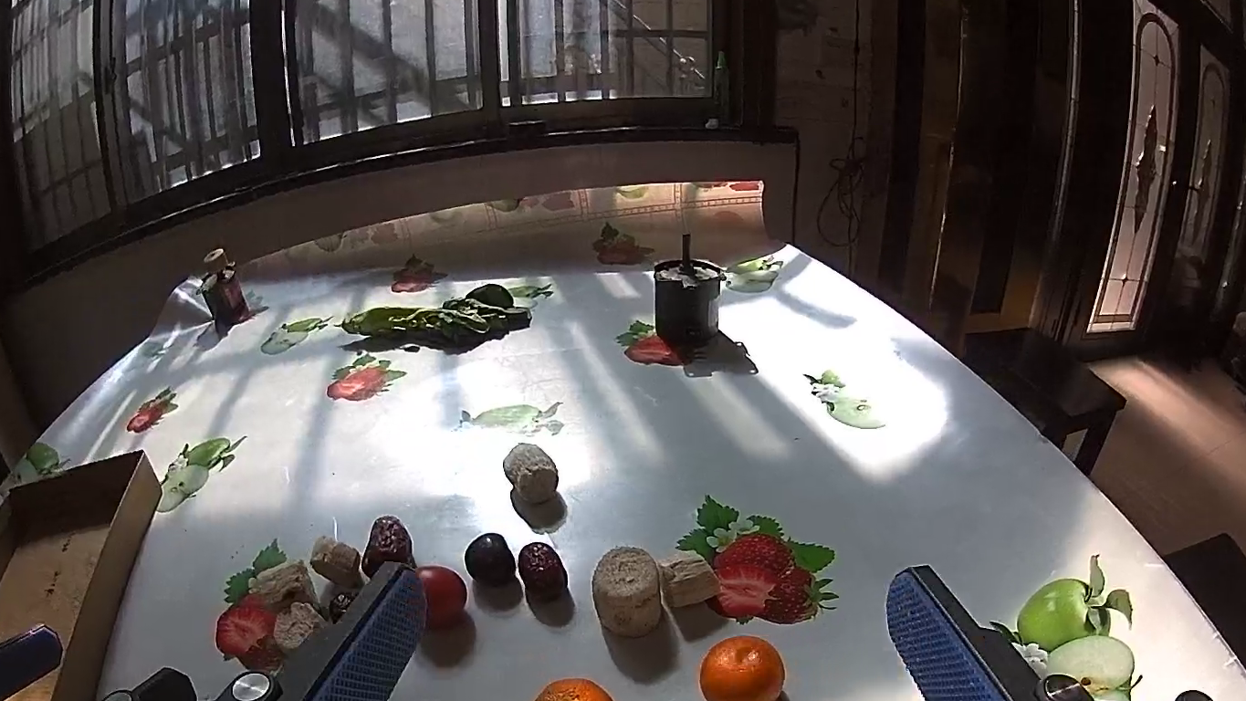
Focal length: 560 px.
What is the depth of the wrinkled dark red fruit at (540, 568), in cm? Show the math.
True size ≈ 2.9 cm
Edges: (530, 543), (553, 598)
Apparent size = √((553 − 530)² + (598 − 543)²) = 60 px
Depth = focal length × true size ÷ apparent size = 560 × 2.9 ÷ 60 = 27.1 cm
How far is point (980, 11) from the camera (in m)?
0.87
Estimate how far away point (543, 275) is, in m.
0.64
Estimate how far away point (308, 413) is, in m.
0.39
